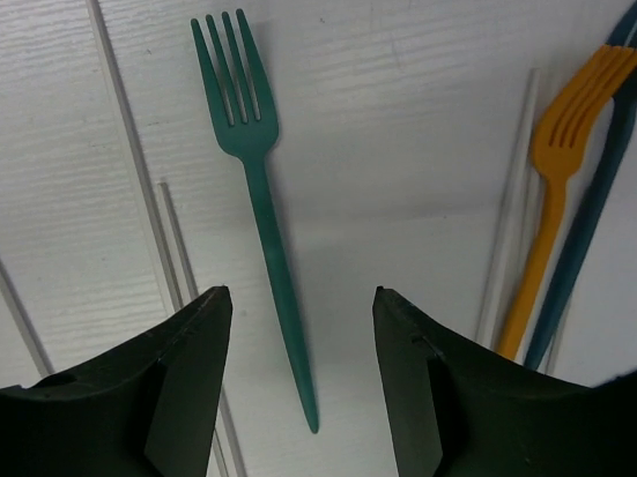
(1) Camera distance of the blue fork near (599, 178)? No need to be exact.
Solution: About 18 cm.
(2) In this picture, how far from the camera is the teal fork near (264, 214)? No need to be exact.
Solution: Roughly 17 cm from the viewpoint.
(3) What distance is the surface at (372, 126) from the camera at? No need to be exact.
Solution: Roughly 17 cm.
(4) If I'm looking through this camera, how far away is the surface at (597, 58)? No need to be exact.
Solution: Roughly 16 cm.
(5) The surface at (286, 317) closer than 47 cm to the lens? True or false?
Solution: true
